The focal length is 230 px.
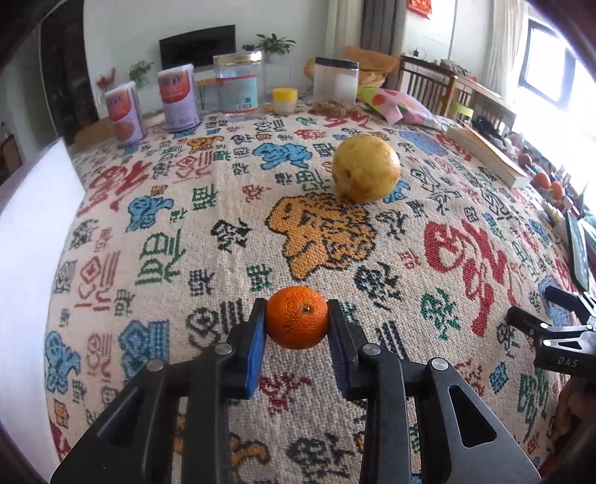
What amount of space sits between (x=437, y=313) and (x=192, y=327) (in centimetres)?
17.2

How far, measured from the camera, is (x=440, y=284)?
0.513ft

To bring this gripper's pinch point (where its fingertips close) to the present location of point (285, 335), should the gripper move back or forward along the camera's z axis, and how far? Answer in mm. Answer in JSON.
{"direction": "back", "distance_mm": 34}

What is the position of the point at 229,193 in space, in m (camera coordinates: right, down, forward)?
(-0.064, -0.052, 0.215)

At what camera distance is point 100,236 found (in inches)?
6.93

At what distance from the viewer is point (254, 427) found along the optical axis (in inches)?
3.73

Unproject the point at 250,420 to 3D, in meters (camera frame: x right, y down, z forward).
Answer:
(-0.024, 0.095, 0.097)

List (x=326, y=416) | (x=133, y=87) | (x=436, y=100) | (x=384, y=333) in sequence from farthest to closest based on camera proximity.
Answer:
(x=436, y=100) → (x=133, y=87) → (x=384, y=333) → (x=326, y=416)

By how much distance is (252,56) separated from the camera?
27.5 centimetres

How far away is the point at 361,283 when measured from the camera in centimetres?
15.8

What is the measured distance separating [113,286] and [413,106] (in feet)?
1.850

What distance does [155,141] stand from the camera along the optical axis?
0.309 m

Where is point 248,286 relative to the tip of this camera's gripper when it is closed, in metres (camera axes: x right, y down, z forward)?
(-0.031, -0.007, 0.022)

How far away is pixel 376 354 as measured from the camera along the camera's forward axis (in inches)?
2.73

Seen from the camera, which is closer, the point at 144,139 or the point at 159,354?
the point at 159,354

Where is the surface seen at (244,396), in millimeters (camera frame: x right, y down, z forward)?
(-16, 47, 60)

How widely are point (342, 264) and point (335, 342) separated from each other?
0.289ft

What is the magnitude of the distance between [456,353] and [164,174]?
0.345 m

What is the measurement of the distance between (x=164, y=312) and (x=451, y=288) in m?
0.217

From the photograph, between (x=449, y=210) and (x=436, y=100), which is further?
(x=436, y=100)

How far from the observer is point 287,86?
2.209 metres

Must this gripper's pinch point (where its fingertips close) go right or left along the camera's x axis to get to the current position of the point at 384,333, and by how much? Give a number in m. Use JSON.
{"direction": "right", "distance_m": 0.058}

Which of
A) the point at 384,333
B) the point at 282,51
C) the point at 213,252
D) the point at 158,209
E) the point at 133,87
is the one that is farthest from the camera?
the point at 282,51

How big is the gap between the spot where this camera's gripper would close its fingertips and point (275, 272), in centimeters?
3.7

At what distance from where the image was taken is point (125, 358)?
4.34 inches

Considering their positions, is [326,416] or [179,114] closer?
[326,416]

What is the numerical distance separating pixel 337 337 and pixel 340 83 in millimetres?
423
